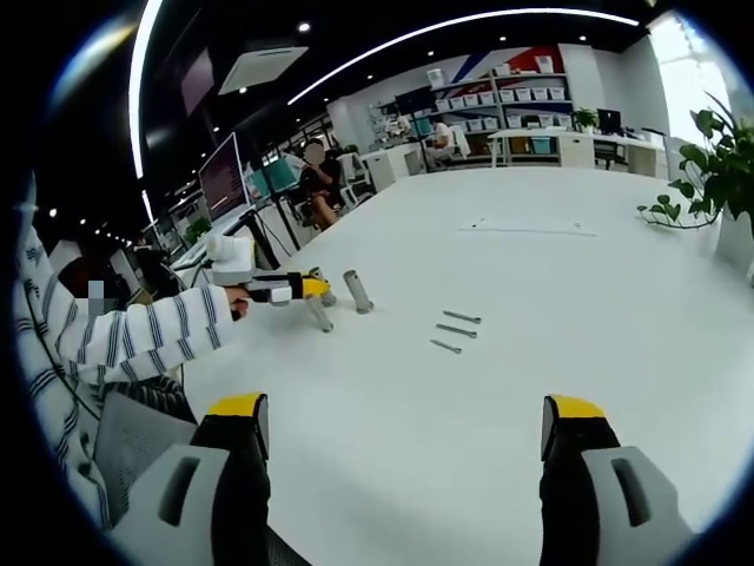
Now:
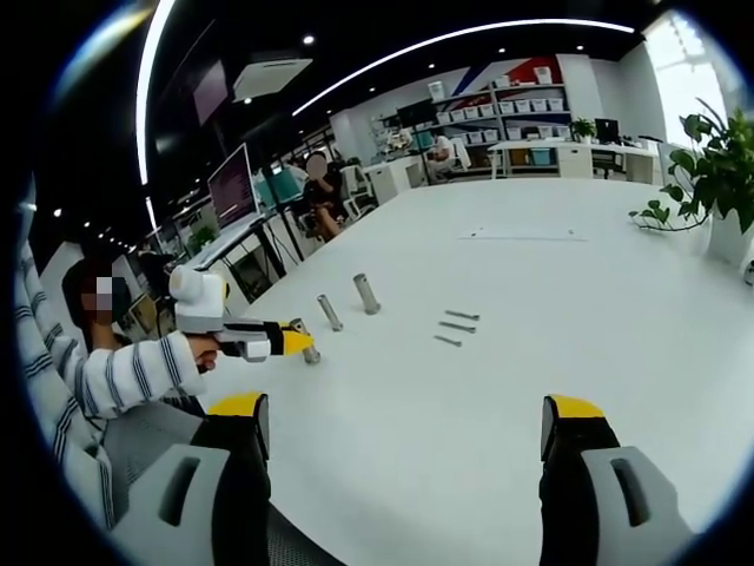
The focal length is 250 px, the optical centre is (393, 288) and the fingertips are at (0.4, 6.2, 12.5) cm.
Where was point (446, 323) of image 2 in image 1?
[444, 326]
